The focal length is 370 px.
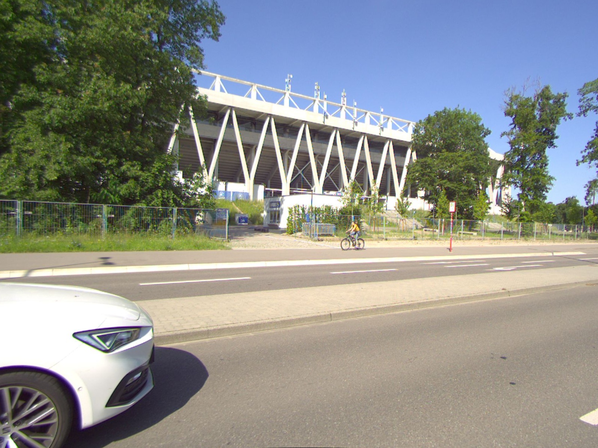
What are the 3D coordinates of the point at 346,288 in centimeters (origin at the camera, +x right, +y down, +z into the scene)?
(104, 135, 798)

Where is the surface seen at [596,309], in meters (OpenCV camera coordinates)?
(5.59, 1.54, 6.75)

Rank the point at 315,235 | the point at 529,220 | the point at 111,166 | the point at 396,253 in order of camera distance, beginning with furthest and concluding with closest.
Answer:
1. the point at 529,220
2. the point at 315,235
3. the point at 111,166
4. the point at 396,253

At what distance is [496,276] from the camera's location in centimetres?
1017

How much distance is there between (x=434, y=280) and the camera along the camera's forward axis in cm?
927

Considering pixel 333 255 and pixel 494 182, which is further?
pixel 494 182

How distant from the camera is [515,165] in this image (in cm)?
4883

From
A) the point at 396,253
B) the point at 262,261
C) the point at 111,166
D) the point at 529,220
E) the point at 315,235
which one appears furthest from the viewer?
the point at 529,220

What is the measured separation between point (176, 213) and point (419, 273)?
16475mm

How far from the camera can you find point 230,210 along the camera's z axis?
194 feet

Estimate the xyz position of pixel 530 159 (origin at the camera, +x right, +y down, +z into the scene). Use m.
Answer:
(34.17, -9.13, 53.32)

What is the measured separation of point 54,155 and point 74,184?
317 centimetres

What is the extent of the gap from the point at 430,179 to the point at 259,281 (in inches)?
1944

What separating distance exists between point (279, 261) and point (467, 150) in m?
47.0

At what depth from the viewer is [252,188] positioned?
7221cm

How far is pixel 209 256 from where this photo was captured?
580 inches

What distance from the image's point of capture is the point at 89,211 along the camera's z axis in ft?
68.9

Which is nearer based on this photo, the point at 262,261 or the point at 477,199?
the point at 262,261

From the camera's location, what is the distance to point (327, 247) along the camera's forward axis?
21.1 metres

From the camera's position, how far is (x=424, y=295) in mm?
7292

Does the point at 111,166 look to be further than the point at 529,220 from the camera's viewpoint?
No

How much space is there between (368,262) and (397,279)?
621 centimetres

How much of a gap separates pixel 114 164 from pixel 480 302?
2139 cm
